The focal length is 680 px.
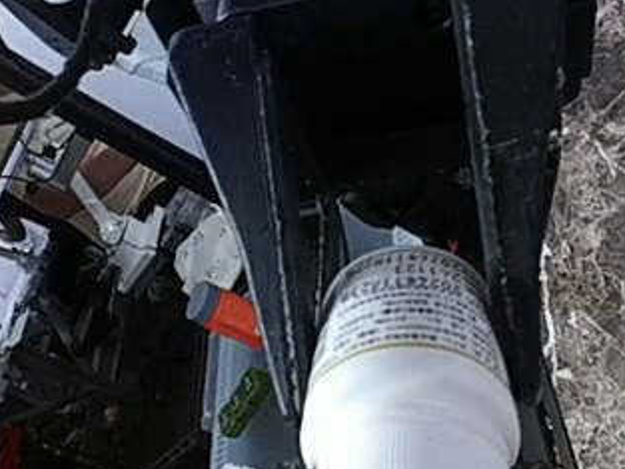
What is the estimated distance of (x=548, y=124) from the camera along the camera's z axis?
113 mm

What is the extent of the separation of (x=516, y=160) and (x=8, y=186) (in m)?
0.93

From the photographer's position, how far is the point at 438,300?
0.11 m

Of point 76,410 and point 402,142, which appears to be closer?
point 402,142

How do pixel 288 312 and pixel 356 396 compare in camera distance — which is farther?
pixel 288 312

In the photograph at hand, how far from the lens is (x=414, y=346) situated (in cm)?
9.9

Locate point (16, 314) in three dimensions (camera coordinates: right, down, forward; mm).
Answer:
(-1607, 461, 3498)

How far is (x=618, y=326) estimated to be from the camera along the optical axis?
16.72 inches

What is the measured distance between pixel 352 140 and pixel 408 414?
0.292ft

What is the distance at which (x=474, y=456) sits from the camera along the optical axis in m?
0.08

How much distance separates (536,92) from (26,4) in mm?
391

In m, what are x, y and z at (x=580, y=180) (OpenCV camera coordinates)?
(0.212, -0.040, 0.513)

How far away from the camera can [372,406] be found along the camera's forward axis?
92mm

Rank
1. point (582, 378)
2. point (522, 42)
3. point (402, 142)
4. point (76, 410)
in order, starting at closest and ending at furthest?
point (522, 42)
point (402, 142)
point (582, 378)
point (76, 410)

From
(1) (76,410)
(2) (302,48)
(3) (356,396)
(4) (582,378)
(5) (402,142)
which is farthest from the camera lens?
(1) (76,410)

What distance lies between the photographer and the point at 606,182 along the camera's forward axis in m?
0.49

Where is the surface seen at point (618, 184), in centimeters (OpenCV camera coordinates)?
(22.8, -3.4, 47.6)

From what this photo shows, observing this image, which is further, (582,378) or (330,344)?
(582,378)

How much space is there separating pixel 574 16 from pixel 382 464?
11.0 cm

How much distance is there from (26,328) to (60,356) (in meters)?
0.24

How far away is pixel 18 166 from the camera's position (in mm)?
924

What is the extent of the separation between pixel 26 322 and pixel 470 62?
3.73 metres

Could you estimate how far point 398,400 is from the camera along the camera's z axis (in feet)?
0.30
